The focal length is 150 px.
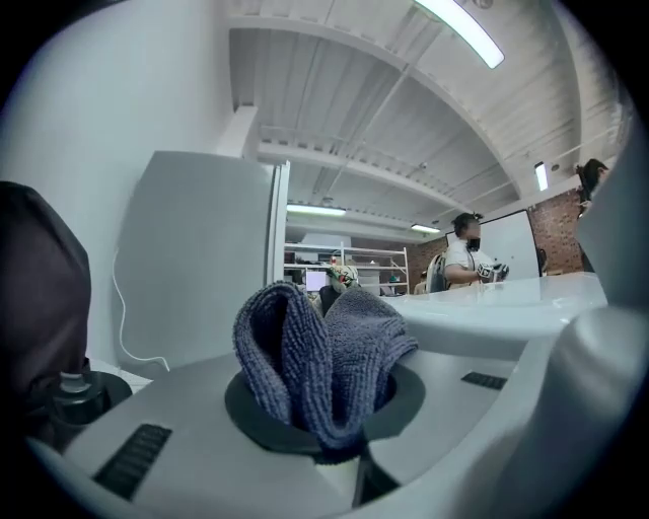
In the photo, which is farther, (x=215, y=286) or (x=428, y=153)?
(x=428, y=153)

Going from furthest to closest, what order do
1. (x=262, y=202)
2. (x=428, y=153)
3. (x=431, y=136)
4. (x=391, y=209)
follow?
(x=391, y=209) > (x=428, y=153) > (x=431, y=136) > (x=262, y=202)

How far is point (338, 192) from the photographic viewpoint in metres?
3.052

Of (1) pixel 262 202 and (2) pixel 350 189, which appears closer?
(1) pixel 262 202

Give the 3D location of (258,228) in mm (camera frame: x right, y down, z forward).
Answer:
(-208, -92, 468)

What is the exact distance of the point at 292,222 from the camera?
360.9 centimetres

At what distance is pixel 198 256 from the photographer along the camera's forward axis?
0.379 metres

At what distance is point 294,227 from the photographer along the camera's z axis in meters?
3.678

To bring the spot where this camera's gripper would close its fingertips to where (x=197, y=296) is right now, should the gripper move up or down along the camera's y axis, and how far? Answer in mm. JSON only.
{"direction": "down", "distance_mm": 61}

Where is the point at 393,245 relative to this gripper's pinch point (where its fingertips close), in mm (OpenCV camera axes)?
(2133, -392, 4222)

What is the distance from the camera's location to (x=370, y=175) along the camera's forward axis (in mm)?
2269

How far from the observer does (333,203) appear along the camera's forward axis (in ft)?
11.570

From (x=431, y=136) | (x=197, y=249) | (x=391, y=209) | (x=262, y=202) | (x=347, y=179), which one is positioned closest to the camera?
(x=197, y=249)

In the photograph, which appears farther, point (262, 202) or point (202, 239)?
point (262, 202)

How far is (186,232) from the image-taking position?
1.212ft

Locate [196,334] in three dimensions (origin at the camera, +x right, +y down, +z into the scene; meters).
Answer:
(-0.368, 0.225, 0.343)

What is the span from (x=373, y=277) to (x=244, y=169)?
5.288 meters

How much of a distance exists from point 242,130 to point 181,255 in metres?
1.427

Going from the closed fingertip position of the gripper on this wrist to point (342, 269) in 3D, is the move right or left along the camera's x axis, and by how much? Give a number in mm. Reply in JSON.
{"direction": "right", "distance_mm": 217}

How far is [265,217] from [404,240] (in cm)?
467.8

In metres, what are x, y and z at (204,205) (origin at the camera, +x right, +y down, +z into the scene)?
(-0.375, -0.165, 0.401)

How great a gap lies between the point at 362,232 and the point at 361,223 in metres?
0.278

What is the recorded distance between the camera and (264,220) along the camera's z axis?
0.481 meters

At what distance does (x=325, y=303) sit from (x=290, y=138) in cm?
220.4

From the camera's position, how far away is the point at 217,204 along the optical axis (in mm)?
420

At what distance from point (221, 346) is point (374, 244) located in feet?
13.928

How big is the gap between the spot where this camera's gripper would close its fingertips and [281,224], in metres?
0.441
